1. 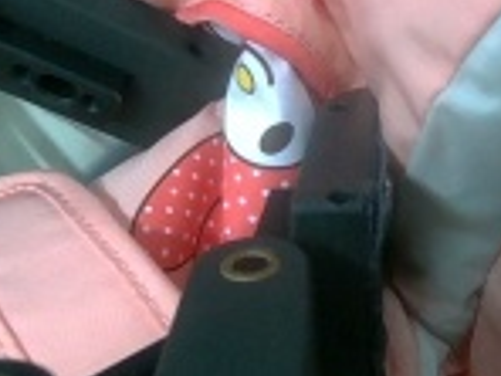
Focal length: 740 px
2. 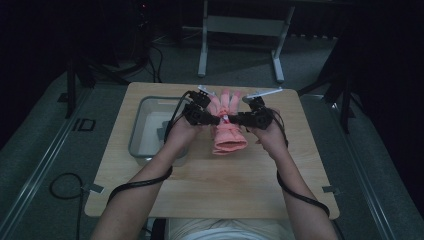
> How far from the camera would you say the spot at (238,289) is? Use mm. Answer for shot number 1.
68 mm
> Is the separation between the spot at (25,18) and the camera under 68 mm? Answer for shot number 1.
No
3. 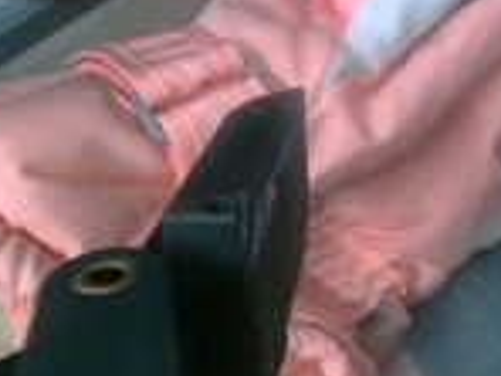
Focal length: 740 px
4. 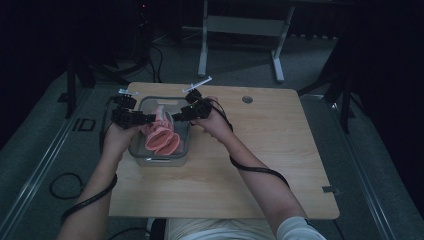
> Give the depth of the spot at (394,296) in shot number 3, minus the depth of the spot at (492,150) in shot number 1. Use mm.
103 mm
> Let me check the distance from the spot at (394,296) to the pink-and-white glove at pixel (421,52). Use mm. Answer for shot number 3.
60 mm
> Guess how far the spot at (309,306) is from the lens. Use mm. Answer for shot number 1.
66 mm
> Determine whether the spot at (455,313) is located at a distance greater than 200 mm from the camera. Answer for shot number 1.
No
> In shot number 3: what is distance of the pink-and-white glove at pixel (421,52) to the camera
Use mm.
165 mm
